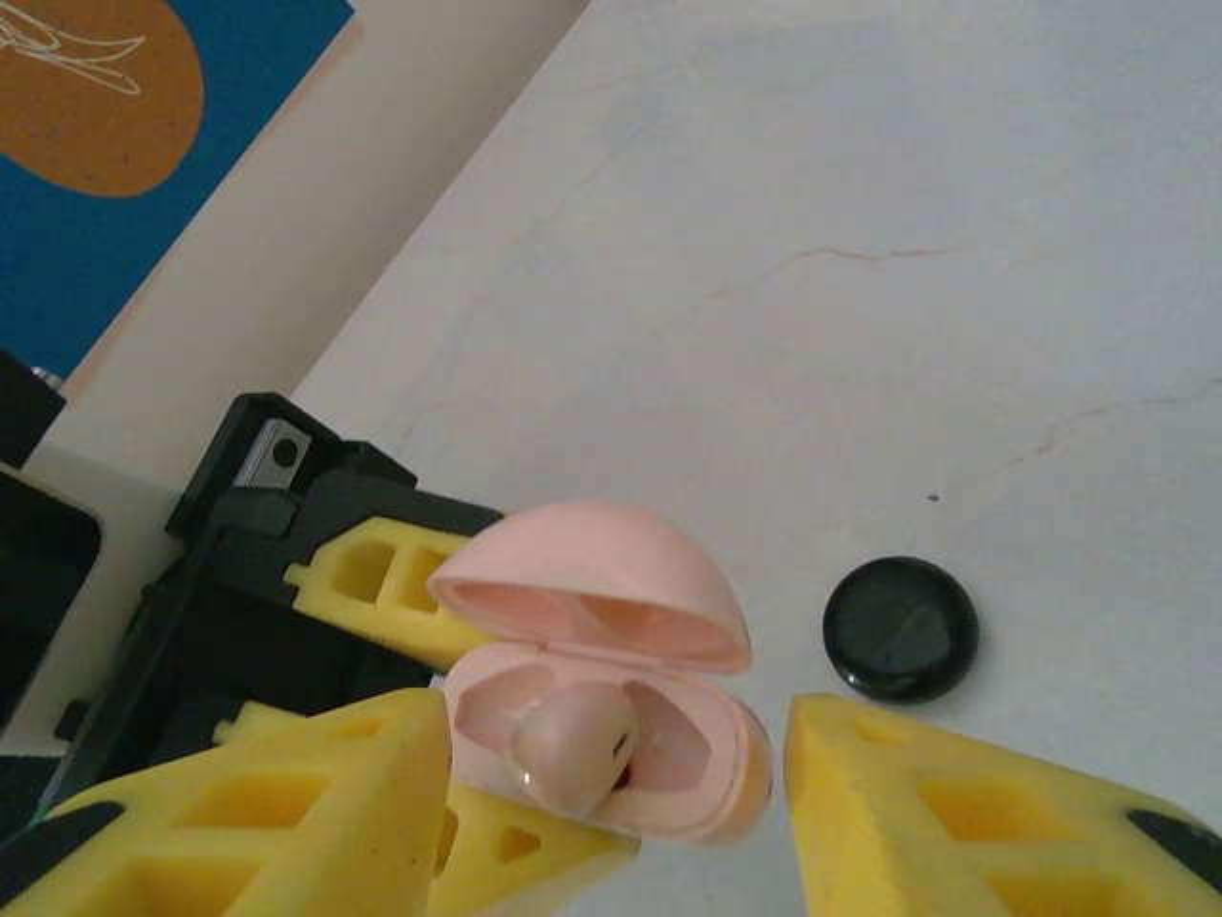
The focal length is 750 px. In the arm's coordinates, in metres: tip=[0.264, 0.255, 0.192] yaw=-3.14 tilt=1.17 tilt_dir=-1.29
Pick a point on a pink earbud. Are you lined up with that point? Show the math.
Pink earbud: pixel (569, 751)
Spot straight below the gripper: (617, 726)
Gap right in the picture ≈ -0.003 m
Gap up in the picture ≈ -0.004 m
Picture right, in the arm's axes = (cos(yaw), sin(yaw)) = (cos(-3.14), sin(-3.14)) = (-1.000, -0.002)
Picture up, in the arm's axes = (-sin(yaw), cos(yaw)) = (0.002, -1.000)
Move = gap right × picture right + gap up × picture up = -0.003 × (-1.000, -0.002) + (-0.004) × (0.002, -1.000) = (0.003, 0.004) m
Target = tip + move = (0.264, 0.255) + (0.003, 0.004) = (0.267, 0.259) m
Distance to move = √(0.003² + 0.004²) = 0.005 m
Lined up (within 0.02 m)? 0.005 < 0.02, so yes
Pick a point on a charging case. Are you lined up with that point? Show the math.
Charging case: pixel (697, 774)
Spot straight below the gripper: (617, 726)
Gap right in the picture ≈ 0.008 m
Gap up in the picture ≈ -0.006 m
Picture right, in the arm's axes = (cos(yaw), sin(yaw)) = (cos(-3.14), sin(-3.14)) = (-1.000, -0.002)
Picture up, in the arm's axes = (-sin(yaw), cos(yaw)) = (0.002, -1.000)
Move = gap right × picture right + gap up × picture up = 0.008 × (-1.000, -0.002) + (-0.006) × (0.002, -1.000) = (-0.008, 0.006) m
Target = tip + move = (0.264, 0.255) + (-0.008, 0.006) = (0.256, 0.261) m
Distance to move = √((-0.008)² + 0.006²) = 0.010 m
Lined up (within 0.02 m)? 0.010 < 0.02, so yes
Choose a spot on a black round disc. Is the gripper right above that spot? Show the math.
Black round disc: pixel (902, 627)
Spot straight below the gripper: (617, 726)
Gap right in the picture ≈ 0.004 m
Gap up in the picture ≈ 0.070 m
Picture right, in the arm's axes = (cos(yaw), sin(yaw)) = (cos(-3.14), sin(-3.14)) = (-1.000, -0.002)
Picture up, in the arm's axes = (-sin(yaw), cos(yaw)) = (0.002, -1.000)
Move = gap right × picture right + gap up × picture up = 0.004 × (-1.000, -0.002) + 0.070 × (0.002, -1.000) = (-0.004, -0.070) m
Target = tip + move = (0.264, 0.255) + (-0.004, -0.070) = (0.260, 0.185) m
Distance to move = √((-0.004)² + (-0.070)²) = 0.070 m
Lined up (within 0.02 m)? 0.070 ≥ 0.02, so no
